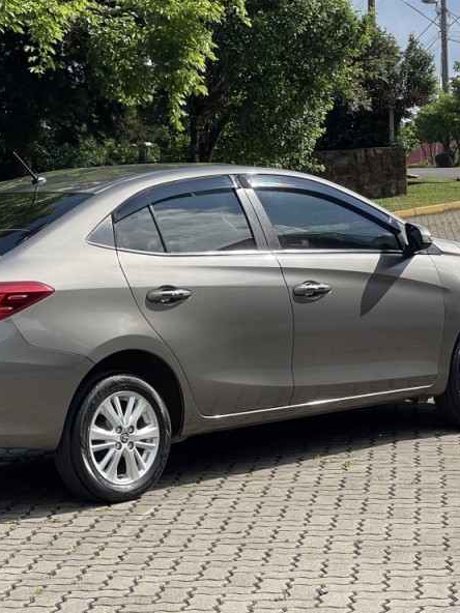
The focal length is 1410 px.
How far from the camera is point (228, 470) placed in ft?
26.2

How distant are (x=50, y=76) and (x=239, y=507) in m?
16.8

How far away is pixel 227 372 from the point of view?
24.5ft

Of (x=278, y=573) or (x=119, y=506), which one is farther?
(x=119, y=506)

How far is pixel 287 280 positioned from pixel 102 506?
1642 millimetres

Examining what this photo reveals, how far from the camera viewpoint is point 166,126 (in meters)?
25.9

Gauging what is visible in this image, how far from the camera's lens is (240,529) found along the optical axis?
260 inches

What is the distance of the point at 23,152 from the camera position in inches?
945

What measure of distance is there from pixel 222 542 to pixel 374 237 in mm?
2674

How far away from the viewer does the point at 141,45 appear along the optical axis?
68.9 ft

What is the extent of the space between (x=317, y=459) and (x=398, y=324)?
92 centimetres

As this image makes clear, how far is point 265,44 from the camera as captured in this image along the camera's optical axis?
86.0 ft

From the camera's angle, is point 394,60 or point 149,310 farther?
point 394,60

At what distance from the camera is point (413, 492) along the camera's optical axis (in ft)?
23.9

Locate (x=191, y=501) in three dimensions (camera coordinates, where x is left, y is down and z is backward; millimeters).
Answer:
(198, 990, -7220)

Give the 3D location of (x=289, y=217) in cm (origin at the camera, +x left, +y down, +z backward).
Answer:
(-34, -50, -805)

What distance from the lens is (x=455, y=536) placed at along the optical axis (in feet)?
21.0

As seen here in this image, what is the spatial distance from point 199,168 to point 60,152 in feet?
61.2

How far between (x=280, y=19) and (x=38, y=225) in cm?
2002

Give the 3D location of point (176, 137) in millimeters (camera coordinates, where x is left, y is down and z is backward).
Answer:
(1118, -3554, -29553)

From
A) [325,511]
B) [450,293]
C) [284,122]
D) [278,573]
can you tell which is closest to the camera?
[278,573]

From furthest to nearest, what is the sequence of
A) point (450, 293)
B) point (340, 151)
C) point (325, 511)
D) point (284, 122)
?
point (340, 151) → point (284, 122) → point (450, 293) → point (325, 511)
